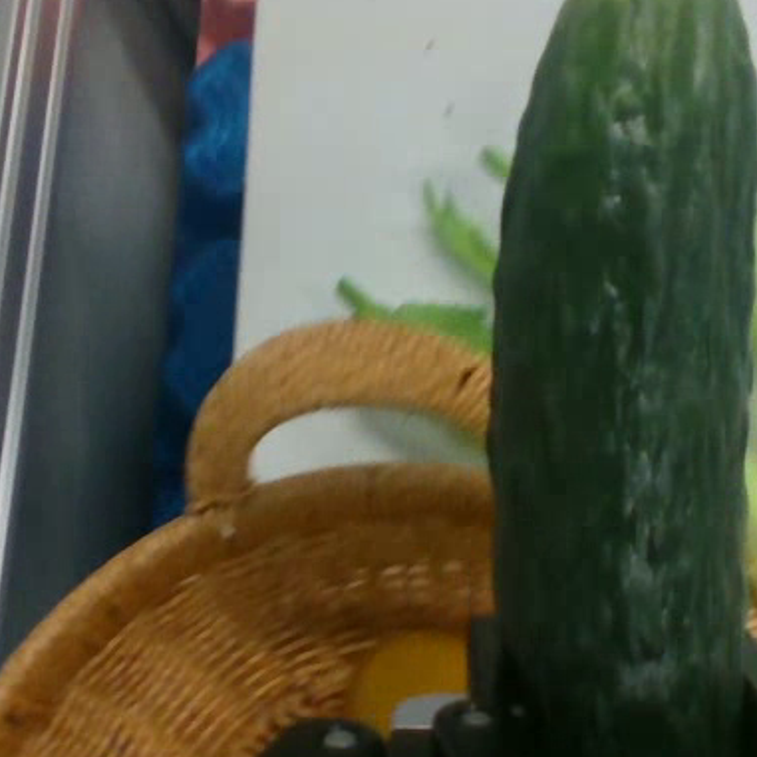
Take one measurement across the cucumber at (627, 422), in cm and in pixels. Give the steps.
Real size: about 2.9 cm
Opposite edges: (492, 418), (748, 426)
Size in pixels = sqrt((748 - 492)^2 + (426 - 418)^2) = 256 px
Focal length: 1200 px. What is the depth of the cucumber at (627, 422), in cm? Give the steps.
Depth = focal length * real size / size in pixels = 1200 * 2.9 / 256 = 13.6 cm
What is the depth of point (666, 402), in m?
0.13
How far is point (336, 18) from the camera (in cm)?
53.8
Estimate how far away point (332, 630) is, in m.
0.39
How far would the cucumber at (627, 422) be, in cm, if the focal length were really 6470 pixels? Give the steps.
Depth = focal length * real size / size in pixels = 6470 * 2.9 / 256 = 73.3 cm
